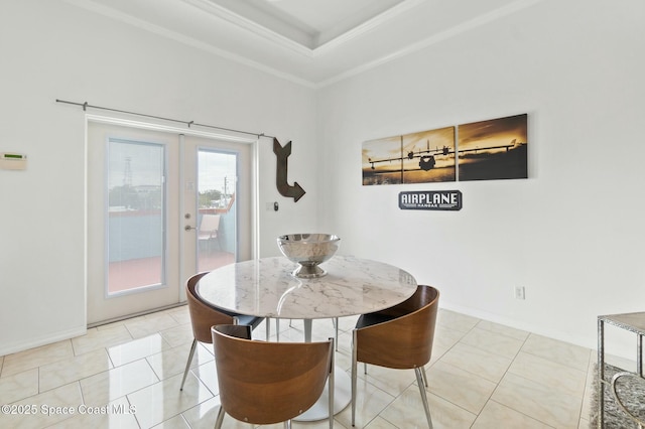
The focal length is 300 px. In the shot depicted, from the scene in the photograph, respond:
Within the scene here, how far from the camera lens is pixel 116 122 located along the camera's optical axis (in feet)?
9.49

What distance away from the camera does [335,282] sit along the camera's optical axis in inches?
69.7

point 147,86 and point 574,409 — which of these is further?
point 147,86

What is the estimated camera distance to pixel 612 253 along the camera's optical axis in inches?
92.2

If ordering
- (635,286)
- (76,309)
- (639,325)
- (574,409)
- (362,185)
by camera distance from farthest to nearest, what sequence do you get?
(362,185) > (76,309) > (635,286) > (574,409) > (639,325)

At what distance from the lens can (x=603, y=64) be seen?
2338 mm

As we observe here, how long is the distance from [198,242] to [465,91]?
3416mm

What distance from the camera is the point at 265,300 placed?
4.78 ft

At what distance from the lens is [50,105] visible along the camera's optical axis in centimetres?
253

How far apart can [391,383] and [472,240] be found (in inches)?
69.5

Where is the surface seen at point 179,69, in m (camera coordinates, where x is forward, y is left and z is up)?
(3.25, 1.56, 1.58)

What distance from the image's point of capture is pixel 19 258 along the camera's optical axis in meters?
2.43

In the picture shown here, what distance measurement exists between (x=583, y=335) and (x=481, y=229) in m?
1.16

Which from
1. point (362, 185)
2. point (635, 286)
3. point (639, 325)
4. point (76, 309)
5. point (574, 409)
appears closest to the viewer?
point (639, 325)

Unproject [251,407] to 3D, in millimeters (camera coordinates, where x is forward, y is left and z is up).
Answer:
(1151, 276, -749)

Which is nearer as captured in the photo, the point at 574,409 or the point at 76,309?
the point at 574,409

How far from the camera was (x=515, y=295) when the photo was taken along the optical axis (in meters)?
2.82

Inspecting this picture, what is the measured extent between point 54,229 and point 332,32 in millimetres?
3484

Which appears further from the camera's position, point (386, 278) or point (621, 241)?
point (621, 241)

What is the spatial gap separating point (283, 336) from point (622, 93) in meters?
3.36

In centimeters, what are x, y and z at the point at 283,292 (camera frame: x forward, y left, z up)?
(159, 21, -42)

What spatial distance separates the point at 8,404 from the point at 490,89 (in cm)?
442

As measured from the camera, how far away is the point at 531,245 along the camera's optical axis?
2.72 m
